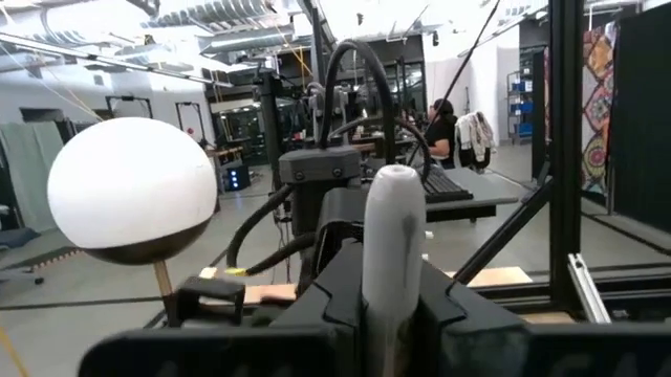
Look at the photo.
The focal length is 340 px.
Move the end effector until it points at the slim grey pen seen at column 391, row 241 — how far in each direction, sideways and vertical? (Unit: inches) Roughly is fine.
0 to the right, 1 up

